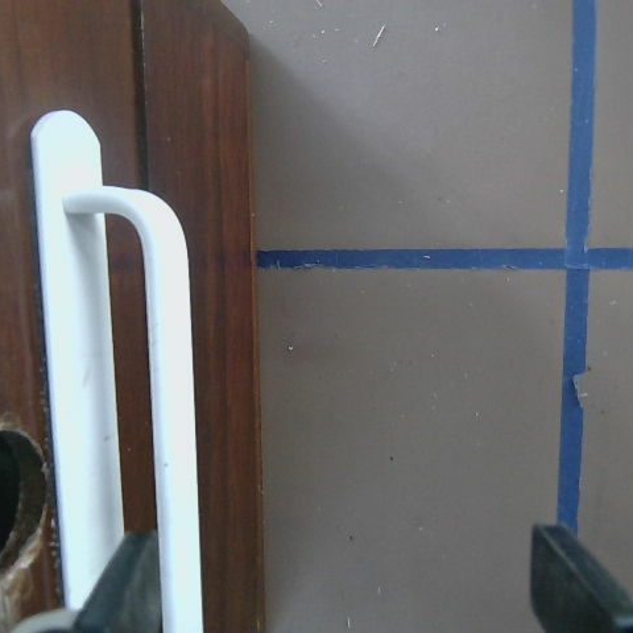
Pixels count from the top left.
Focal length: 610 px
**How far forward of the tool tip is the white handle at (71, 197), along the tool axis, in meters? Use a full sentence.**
Depth-wise, along the approach, the white handle at (71, 197) lies in front of the fingers by 0.013 m.

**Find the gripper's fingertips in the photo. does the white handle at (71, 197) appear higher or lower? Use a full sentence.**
The white handle at (71, 197) is higher in the photo.

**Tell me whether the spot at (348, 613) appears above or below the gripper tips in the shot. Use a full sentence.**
In the shot, the spot at (348, 613) is below the gripper tips.

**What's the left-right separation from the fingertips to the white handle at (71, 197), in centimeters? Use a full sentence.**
Compared with the fingertips, the white handle at (71, 197) sits off to the side by 7.2 cm left.

